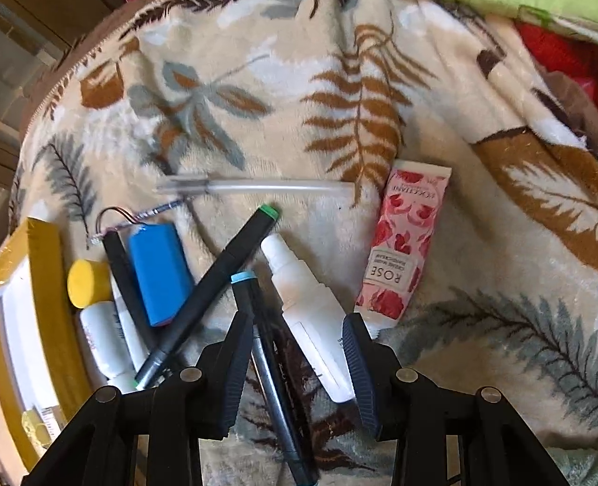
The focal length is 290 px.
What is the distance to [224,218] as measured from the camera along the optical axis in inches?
7.22

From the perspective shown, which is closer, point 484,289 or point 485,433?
point 485,433

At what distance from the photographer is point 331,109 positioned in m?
0.175

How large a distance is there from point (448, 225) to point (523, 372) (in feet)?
0.332

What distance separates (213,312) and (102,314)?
3.57 inches

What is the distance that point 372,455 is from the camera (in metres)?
0.124

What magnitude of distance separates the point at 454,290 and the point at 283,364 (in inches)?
4.03

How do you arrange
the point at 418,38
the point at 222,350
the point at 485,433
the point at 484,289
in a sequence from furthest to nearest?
the point at 418,38, the point at 484,289, the point at 222,350, the point at 485,433

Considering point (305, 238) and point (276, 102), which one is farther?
point (276, 102)

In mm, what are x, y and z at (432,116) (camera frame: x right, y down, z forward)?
(87, -83, 163)

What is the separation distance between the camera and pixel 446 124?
161 millimetres

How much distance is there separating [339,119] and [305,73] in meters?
0.048

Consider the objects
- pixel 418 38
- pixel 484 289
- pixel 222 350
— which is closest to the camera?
pixel 222 350

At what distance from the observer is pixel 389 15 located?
0.178 metres

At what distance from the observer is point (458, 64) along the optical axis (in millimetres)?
166

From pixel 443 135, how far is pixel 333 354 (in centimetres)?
14.6

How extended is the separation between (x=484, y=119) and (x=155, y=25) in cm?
37.3

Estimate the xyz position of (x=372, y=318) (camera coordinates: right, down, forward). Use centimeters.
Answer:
(3.7, 3.8, 13.9)

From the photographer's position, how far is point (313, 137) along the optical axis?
0.572ft

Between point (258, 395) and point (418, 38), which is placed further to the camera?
point (418, 38)

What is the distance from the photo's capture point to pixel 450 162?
0.514 ft

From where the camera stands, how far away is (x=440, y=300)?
141 mm

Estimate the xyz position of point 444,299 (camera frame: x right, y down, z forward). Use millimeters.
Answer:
(78, 30, 141)
